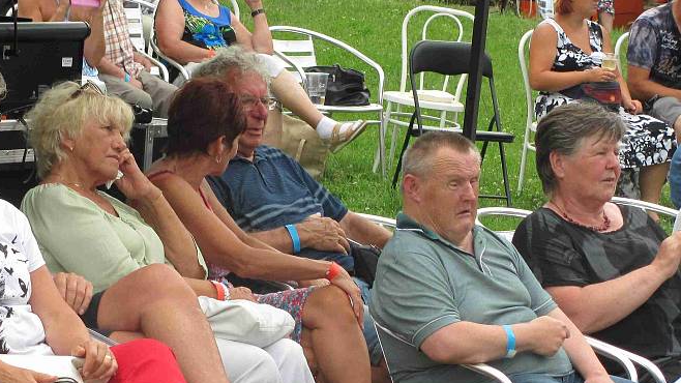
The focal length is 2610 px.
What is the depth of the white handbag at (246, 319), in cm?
752.7
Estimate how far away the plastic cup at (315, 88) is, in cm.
1623.4
